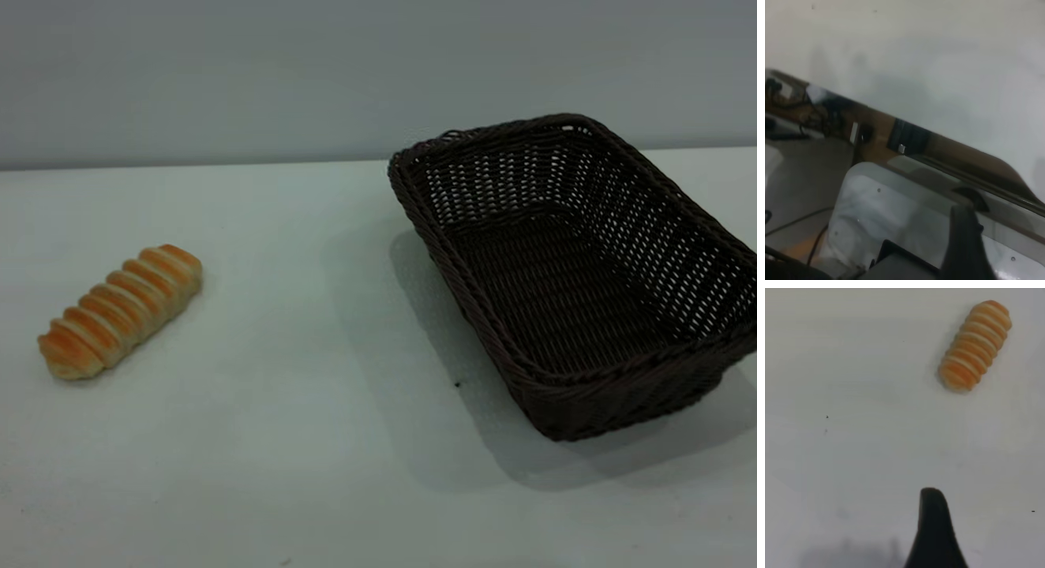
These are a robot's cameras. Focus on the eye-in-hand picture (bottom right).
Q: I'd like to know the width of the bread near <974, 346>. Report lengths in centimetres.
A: about 6.2 centimetres
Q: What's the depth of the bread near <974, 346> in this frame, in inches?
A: about 19.2 inches
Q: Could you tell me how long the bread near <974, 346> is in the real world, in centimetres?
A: about 14.3 centimetres
